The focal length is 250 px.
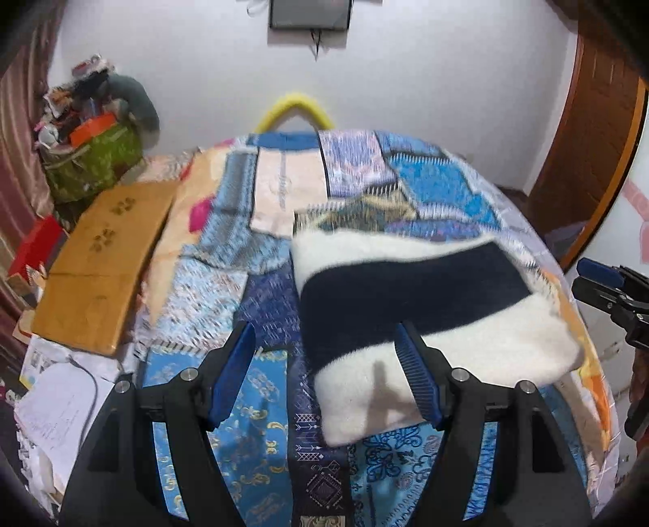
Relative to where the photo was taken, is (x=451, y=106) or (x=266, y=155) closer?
(x=266, y=155)

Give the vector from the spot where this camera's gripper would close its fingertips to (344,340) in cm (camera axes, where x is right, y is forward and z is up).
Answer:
(1.4, 4.0, -2.1)

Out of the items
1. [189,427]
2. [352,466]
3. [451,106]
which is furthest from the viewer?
[451,106]

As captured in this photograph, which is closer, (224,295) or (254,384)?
(254,384)

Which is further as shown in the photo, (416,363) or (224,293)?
(224,293)

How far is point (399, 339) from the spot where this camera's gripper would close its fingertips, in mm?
41

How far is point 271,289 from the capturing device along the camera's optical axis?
32.3 centimetres

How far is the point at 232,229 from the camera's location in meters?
0.447

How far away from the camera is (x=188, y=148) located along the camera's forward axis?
4.183 feet

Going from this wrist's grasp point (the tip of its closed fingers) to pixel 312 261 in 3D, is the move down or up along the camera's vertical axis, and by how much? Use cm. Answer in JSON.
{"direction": "up", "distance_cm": 3.5}

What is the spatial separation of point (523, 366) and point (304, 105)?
147.1cm

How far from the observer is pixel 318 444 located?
175mm

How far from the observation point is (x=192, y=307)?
286mm

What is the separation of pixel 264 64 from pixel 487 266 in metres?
1.412

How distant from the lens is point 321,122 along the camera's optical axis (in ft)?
4.259

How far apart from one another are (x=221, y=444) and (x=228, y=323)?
15.4 cm

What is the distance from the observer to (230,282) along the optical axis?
13.19 inches

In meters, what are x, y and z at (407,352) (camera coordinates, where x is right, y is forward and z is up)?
(0.035, 0.098, -0.039)

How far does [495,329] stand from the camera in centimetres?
15.4

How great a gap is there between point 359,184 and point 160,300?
1.556ft

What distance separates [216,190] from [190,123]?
109.9cm

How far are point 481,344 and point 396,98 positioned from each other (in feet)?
5.041

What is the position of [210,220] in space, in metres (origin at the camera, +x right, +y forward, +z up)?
(-0.221, 0.443, 0.080)

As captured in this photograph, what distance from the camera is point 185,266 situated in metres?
0.329

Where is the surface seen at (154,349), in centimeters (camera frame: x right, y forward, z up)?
(-21.0, 24.1, -10.8)

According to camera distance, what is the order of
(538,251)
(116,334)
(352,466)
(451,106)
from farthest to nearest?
(451,106) > (538,251) > (116,334) > (352,466)

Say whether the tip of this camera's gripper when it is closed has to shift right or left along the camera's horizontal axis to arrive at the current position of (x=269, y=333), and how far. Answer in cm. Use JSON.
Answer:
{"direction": "left", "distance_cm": 6.3}
